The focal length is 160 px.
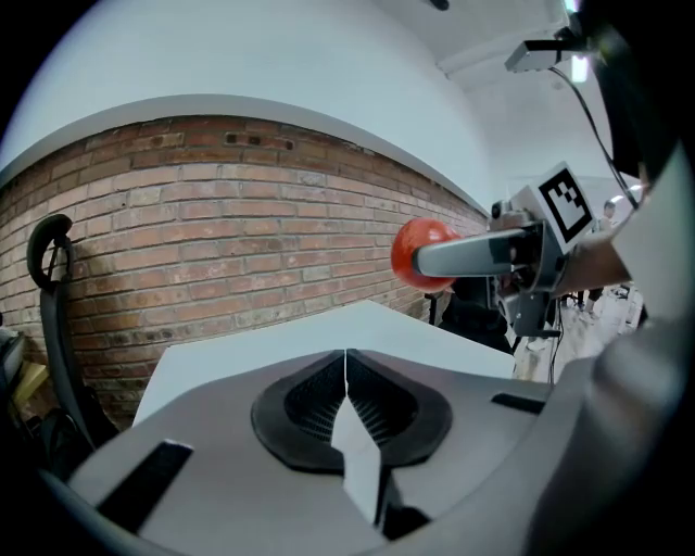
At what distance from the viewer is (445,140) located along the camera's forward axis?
81.3 centimetres

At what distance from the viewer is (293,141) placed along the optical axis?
46.9 cm

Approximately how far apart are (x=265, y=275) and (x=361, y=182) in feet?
1.787

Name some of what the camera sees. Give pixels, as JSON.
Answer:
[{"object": "apple", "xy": [415, 243]}]

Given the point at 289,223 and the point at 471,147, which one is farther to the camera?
the point at 471,147

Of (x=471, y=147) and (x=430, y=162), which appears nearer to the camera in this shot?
(x=430, y=162)

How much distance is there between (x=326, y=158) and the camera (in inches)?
21.66

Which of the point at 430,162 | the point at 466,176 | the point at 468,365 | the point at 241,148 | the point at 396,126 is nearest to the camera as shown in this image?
the point at 468,365

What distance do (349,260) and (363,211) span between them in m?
0.227

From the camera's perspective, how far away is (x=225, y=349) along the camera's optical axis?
38.5 cm

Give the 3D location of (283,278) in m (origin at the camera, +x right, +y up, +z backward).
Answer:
(-0.215, -0.010, -0.541)

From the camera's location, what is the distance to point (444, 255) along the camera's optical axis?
109mm

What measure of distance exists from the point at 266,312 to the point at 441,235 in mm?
552

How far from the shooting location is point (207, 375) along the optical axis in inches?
11.02

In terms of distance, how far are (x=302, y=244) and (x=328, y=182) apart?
0.262m

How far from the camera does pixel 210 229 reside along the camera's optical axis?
0.387 metres

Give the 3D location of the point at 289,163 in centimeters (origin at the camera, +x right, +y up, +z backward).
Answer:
(-19.6, 38.5, -48.1)

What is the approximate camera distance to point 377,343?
44.0 cm
